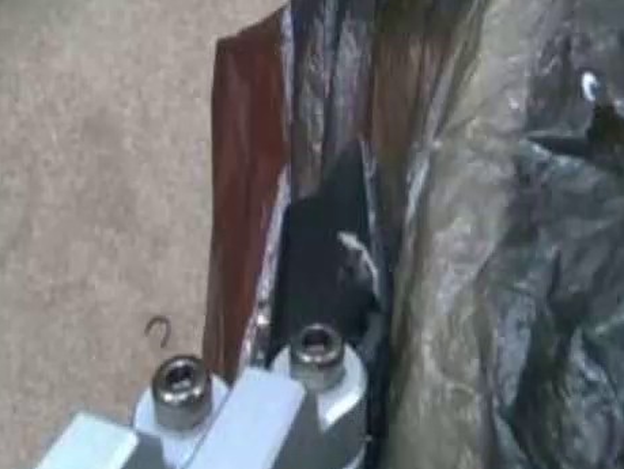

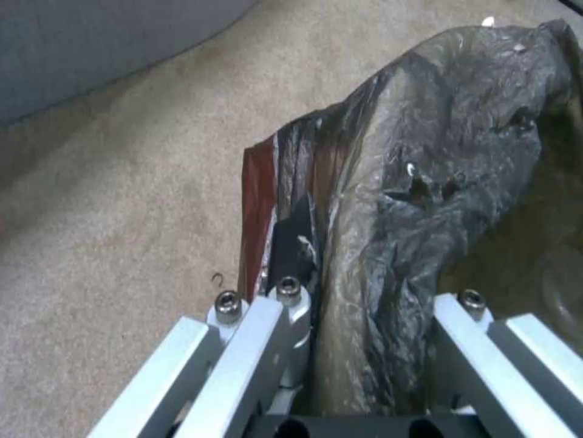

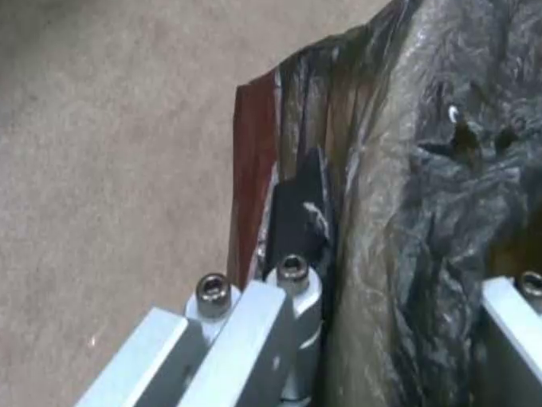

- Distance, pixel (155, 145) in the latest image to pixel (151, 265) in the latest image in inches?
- 4.2 inches
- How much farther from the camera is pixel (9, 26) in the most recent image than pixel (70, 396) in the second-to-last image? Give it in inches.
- 6.4 inches
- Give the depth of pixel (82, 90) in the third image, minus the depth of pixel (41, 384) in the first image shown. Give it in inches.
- 3.4 inches
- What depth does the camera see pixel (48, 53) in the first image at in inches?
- 17.6 inches
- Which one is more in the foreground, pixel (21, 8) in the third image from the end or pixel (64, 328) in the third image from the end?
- Pixel (64, 328) in the third image from the end
